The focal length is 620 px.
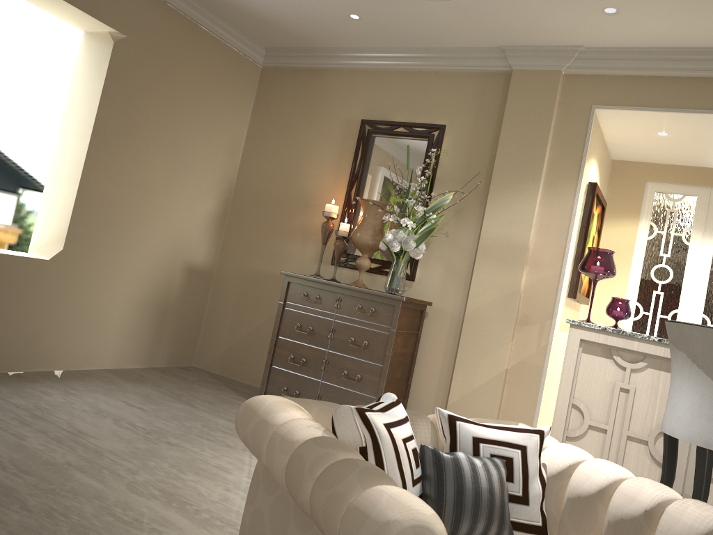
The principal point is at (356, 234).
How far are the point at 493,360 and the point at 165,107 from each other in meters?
2.51

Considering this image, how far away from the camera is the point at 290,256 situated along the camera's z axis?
4235 millimetres

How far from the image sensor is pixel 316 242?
4.15m

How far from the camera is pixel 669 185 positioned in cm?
423

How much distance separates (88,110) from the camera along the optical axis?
11.5ft

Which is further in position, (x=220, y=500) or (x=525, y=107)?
(x=525, y=107)

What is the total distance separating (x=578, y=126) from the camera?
3.49m

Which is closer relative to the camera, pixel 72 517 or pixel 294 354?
pixel 72 517

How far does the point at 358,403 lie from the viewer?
3.35m

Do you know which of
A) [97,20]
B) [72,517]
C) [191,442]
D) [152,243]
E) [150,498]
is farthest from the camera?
[152,243]

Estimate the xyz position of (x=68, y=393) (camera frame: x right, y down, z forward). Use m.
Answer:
(-1.43, 0.79, 3.07)

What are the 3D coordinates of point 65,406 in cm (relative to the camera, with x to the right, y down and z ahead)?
(-134, 79, 284)

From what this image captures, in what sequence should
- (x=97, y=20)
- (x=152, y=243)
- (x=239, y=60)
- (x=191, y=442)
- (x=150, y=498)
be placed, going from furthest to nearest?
(x=239, y=60)
(x=152, y=243)
(x=97, y=20)
(x=191, y=442)
(x=150, y=498)

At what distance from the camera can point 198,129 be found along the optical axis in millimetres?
4160

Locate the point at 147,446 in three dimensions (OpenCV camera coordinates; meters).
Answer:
(-0.86, 0.87, 2.53)

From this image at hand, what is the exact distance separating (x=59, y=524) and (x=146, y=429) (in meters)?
1.03

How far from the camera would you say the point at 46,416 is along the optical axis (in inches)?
104

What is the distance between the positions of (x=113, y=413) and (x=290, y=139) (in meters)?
2.24

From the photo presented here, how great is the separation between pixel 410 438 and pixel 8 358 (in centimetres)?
275

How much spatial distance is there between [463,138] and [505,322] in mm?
1147

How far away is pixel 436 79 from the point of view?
395 centimetres

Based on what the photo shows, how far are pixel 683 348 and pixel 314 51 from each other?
313cm

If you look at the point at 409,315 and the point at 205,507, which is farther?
the point at 409,315
